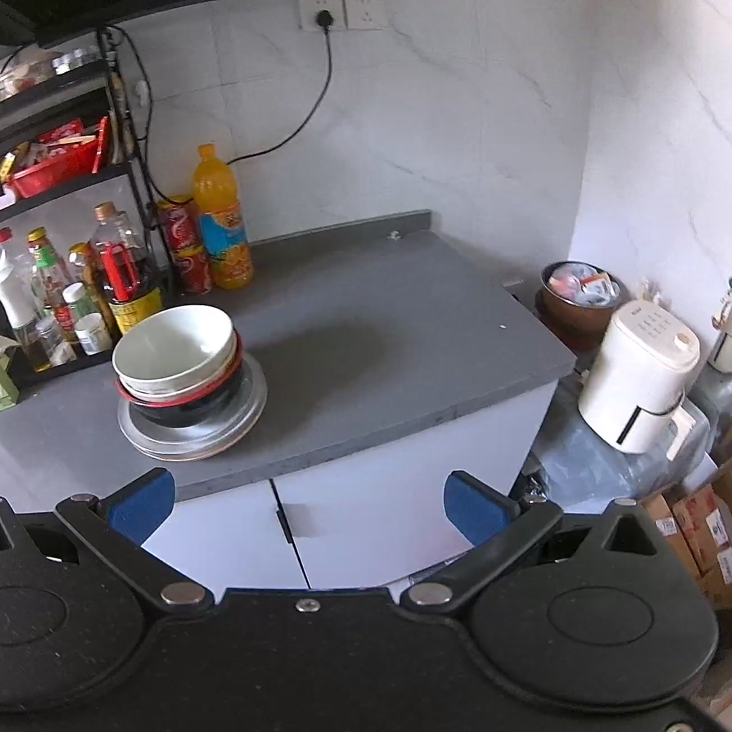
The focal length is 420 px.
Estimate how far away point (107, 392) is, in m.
0.63
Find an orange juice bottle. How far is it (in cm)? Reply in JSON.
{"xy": [222, 230], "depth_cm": 71.9}
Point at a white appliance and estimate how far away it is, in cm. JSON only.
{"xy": [632, 394], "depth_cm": 61.0}
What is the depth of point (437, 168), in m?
0.84
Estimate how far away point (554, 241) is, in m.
1.06
